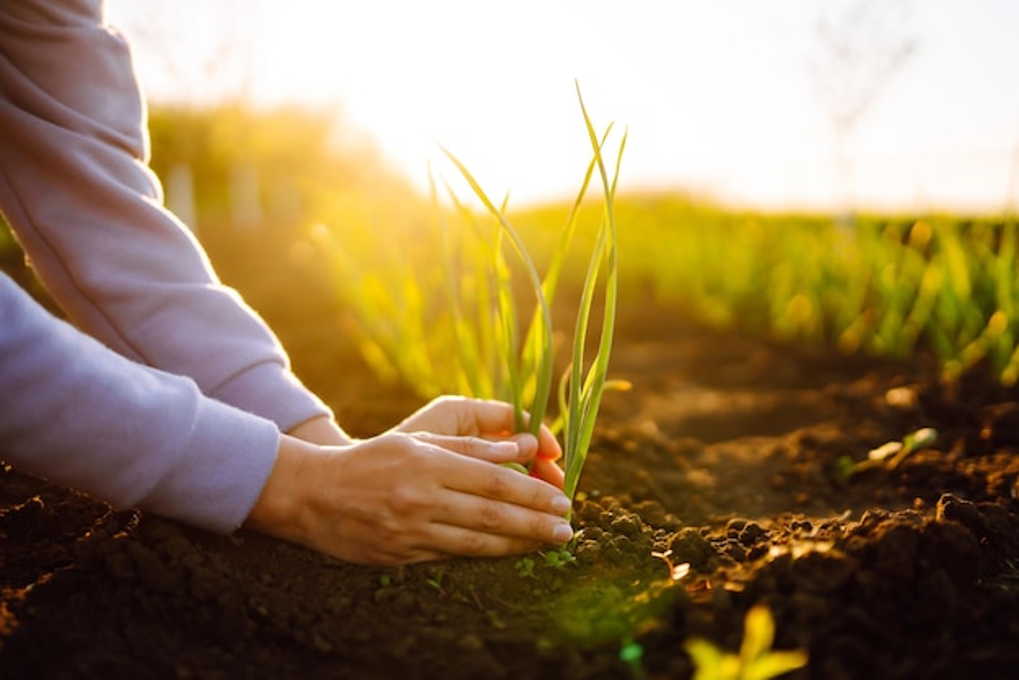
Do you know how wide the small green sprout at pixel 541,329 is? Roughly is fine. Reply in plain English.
About 4 in, judging by the image.

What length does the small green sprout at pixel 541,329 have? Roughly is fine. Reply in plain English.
around 9 in

